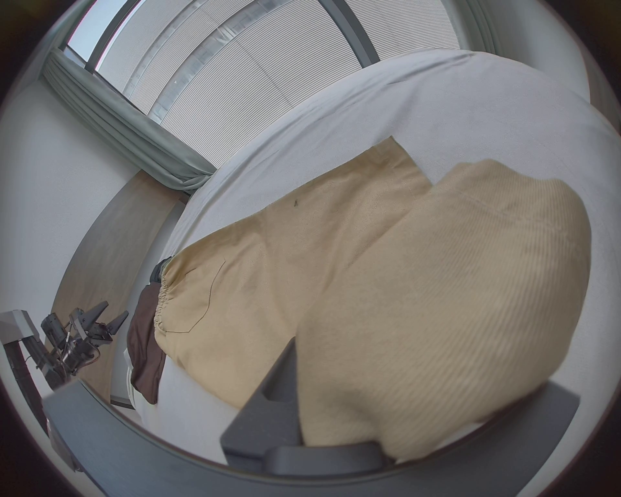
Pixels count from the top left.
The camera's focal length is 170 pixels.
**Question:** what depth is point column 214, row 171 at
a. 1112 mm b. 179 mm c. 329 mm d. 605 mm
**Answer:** a

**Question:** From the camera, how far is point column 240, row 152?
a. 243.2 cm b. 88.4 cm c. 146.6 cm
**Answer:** b

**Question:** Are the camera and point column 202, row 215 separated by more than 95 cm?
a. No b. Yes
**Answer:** a

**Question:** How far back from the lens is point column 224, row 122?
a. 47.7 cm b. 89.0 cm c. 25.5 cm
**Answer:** b

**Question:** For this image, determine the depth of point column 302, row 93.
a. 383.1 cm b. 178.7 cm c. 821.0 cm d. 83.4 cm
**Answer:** d

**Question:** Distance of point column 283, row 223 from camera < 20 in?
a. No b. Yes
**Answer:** b

